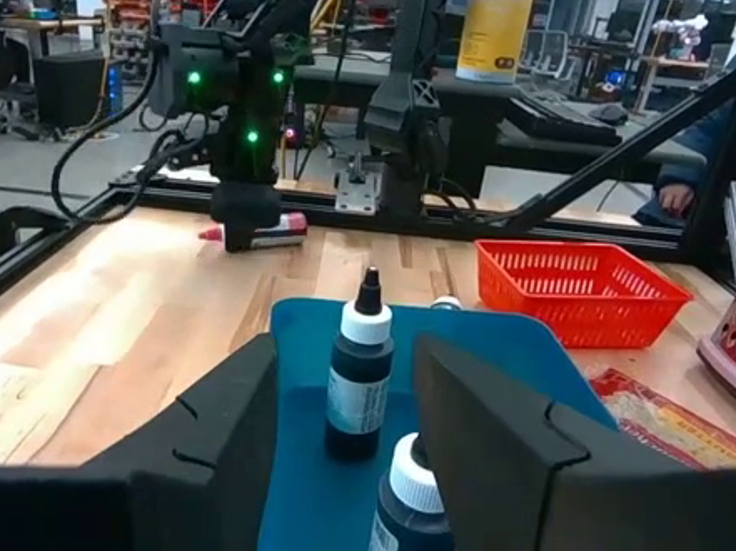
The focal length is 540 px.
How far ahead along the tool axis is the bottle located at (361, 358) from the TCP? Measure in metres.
Roughly 0.164 metres ahead of the tips.
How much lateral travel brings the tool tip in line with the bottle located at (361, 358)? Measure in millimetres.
I'd say 22 millimetres right.
